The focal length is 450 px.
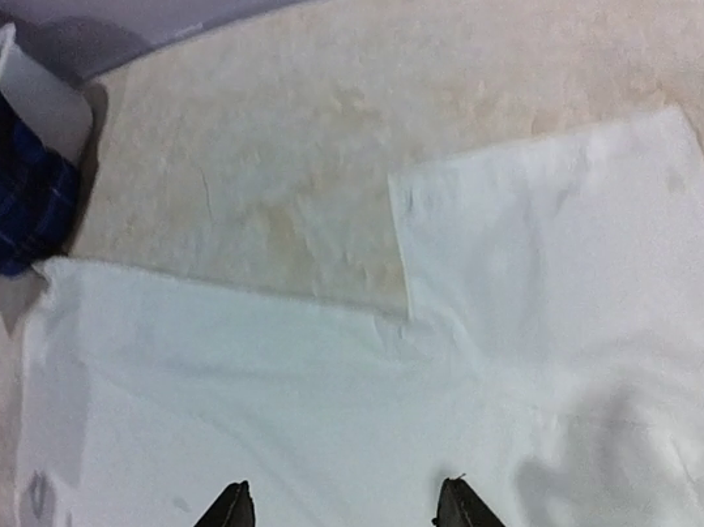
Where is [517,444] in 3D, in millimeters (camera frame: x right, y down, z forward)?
(80, 86, 192)

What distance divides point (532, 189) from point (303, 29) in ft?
0.761

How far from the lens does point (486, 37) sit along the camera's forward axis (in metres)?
0.261

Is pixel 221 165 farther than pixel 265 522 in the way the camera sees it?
Yes

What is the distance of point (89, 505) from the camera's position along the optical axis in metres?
0.298

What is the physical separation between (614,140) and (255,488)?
29.0 cm

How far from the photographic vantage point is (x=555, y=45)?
240 millimetres

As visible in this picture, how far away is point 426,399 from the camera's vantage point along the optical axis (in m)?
0.216

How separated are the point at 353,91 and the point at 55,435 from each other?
1.320 ft

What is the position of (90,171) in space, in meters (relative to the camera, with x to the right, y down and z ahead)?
(-0.280, -0.101, 0.417)

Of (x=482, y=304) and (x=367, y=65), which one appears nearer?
(x=482, y=304)

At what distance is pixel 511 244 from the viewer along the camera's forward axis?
0.223m

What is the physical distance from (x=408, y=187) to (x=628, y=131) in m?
0.134

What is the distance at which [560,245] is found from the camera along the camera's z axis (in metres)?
0.212

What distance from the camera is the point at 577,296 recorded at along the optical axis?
0.663 feet

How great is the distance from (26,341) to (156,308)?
23.3cm

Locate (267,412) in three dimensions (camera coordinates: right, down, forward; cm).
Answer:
(-5.0, 8.9, 25.2)

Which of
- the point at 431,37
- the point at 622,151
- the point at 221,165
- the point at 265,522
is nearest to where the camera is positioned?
the point at 622,151

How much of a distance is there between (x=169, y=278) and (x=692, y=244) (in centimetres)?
34.0

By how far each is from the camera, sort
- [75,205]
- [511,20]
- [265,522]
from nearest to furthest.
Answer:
1. [265,522]
2. [511,20]
3. [75,205]

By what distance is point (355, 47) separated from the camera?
0.997ft

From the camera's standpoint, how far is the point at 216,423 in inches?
10.41

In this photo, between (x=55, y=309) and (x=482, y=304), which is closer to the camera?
(x=482, y=304)
